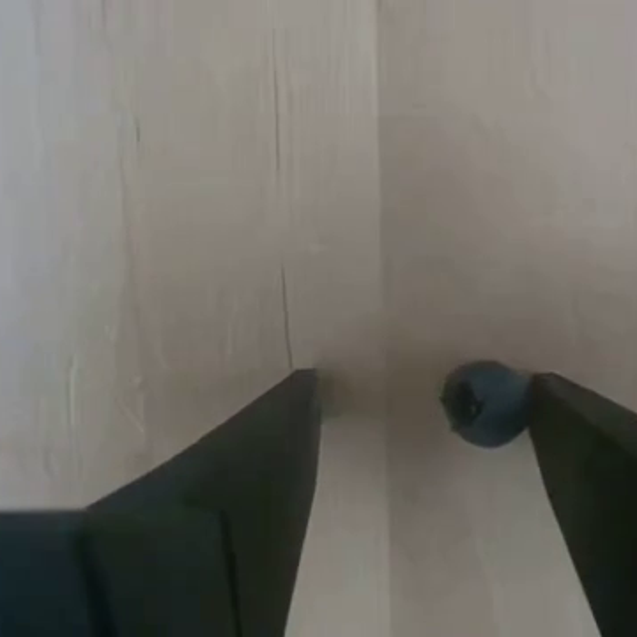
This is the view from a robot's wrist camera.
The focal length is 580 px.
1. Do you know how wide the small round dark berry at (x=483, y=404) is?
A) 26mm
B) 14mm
B) 14mm
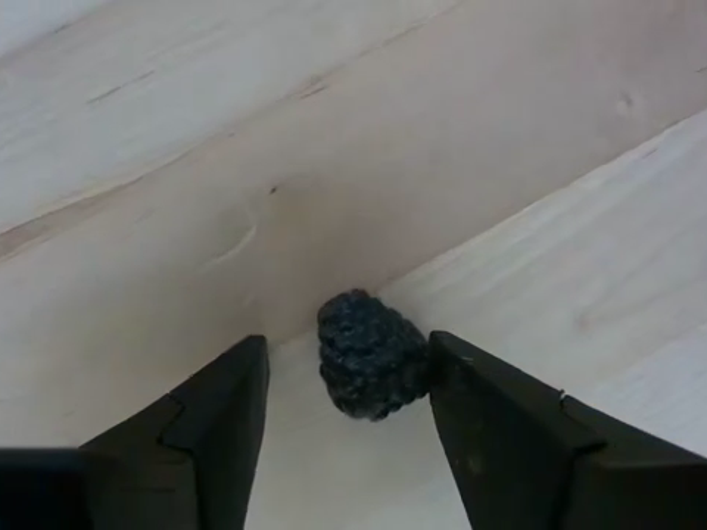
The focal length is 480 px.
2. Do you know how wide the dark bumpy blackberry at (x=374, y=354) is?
22mm
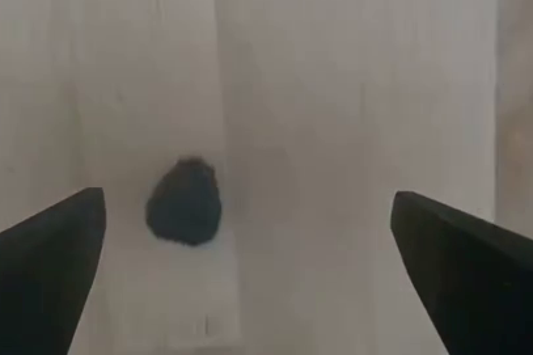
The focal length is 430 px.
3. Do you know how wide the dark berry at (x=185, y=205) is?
24mm
